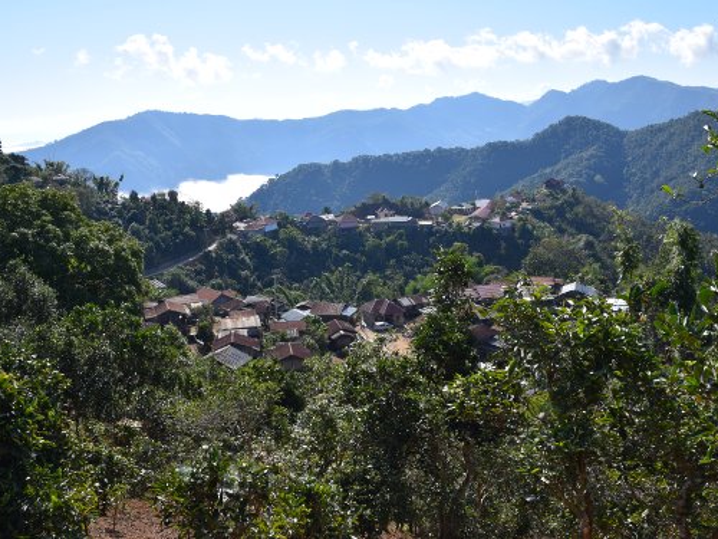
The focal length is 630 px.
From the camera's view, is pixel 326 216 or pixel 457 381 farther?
pixel 326 216

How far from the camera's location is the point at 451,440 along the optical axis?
6.16m

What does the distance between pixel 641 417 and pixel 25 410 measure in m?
3.48

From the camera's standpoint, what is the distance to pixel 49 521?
3.65 metres

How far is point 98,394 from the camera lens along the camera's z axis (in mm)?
10538

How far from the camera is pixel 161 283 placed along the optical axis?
40212 millimetres

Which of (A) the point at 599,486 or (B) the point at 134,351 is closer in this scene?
(A) the point at 599,486

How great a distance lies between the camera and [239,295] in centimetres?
4156

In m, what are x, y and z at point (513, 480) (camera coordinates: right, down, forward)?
(1.42, 1.94, 5.82)

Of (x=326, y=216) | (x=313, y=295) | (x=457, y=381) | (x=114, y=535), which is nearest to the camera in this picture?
(x=457, y=381)

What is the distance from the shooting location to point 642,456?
341 centimetres

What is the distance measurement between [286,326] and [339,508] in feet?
101

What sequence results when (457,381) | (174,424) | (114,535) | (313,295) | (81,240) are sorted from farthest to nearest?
1. (313,295)
2. (81,240)
3. (174,424)
4. (114,535)
5. (457,381)

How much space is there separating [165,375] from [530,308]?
9870 millimetres

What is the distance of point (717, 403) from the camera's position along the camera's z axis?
8.16 feet

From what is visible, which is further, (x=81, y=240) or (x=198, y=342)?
(x=198, y=342)

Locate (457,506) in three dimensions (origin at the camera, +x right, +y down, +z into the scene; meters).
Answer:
(0.98, 2.37, 6.33)

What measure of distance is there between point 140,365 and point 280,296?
3086cm

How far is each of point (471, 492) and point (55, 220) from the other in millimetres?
15556

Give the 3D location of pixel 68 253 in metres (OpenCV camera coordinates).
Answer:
(-7.45, -0.40, 16.29)

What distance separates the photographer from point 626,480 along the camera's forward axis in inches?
148

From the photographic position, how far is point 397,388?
6.15m

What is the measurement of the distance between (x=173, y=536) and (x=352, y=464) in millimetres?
3242
